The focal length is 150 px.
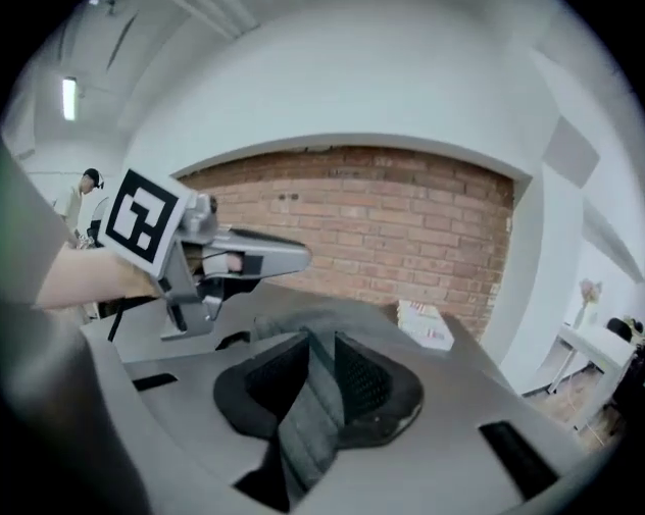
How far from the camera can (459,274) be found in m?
0.542

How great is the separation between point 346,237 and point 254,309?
1.560 ft

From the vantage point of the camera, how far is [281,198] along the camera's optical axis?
72.1cm

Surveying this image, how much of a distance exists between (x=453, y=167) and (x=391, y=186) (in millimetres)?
299

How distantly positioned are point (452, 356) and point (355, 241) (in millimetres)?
544

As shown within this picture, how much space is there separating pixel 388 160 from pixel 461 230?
1.419ft

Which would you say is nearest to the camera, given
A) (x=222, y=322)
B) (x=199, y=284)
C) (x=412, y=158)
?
(x=199, y=284)

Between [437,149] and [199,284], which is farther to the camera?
[437,149]

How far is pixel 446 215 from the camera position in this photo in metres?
0.529

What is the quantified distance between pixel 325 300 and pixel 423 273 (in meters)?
0.446

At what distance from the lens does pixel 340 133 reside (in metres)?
0.474

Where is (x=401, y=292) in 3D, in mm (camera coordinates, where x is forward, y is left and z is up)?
(626, -348, -153)

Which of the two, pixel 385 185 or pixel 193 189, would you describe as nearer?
pixel 385 185

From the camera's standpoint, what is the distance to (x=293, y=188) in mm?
697

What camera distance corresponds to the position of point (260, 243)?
0.431 ft

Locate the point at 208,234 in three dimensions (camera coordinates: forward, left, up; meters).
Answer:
(0.111, 0.095, 0.020)

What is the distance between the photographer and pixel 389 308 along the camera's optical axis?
0.623 m

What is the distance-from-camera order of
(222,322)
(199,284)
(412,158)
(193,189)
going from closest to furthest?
(199,284), (222,322), (412,158), (193,189)

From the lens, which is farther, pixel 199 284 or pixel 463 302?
pixel 463 302

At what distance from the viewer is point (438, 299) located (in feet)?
1.908

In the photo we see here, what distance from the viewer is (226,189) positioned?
814 mm

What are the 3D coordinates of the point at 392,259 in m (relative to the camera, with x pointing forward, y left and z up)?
(0.620, -0.296, -0.009)

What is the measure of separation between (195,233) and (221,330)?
415mm
